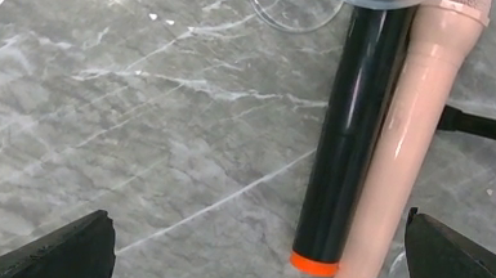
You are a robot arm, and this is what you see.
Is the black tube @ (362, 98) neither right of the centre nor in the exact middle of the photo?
no
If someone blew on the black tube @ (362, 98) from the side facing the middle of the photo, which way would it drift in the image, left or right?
right
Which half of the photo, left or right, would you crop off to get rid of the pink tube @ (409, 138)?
right
